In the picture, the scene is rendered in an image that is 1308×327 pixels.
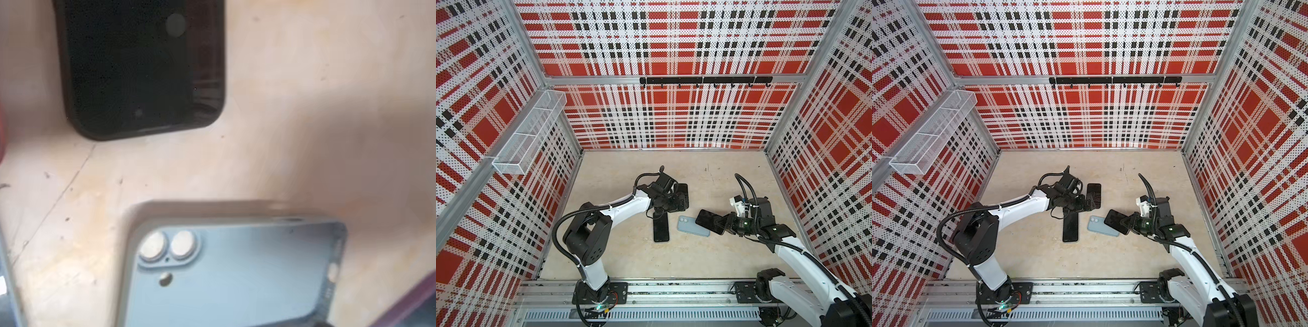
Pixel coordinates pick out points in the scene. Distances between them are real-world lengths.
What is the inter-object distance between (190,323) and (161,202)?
0.233ft

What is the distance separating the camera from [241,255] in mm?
203

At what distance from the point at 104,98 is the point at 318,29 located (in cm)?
13.0

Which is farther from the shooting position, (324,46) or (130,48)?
(324,46)

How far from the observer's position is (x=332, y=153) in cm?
22.9

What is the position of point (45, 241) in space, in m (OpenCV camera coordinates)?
(-0.074, 0.032, 0.135)

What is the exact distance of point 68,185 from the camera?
136mm

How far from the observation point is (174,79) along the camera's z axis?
0.14 metres

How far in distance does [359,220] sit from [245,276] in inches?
3.87

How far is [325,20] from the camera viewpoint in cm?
20.2

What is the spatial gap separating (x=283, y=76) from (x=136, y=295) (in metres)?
0.13

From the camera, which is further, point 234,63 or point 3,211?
point 234,63

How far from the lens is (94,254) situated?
5.90 inches

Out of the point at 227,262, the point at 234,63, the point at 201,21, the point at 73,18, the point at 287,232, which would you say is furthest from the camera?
the point at 287,232

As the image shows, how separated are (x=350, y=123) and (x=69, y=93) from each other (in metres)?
0.18

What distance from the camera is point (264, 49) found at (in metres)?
0.18

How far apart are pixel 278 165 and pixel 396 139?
0.10 meters

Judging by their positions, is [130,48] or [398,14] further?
[398,14]

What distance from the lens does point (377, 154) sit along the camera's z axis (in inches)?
10.04

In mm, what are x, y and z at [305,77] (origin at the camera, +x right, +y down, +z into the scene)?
(46, -45, 202)

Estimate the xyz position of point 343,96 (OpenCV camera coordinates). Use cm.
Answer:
(7.2, -3.8, 22.4)

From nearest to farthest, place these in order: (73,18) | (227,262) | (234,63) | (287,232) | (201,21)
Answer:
(73,18) → (201,21) → (234,63) → (227,262) → (287,232)

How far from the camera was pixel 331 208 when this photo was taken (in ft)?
0.79
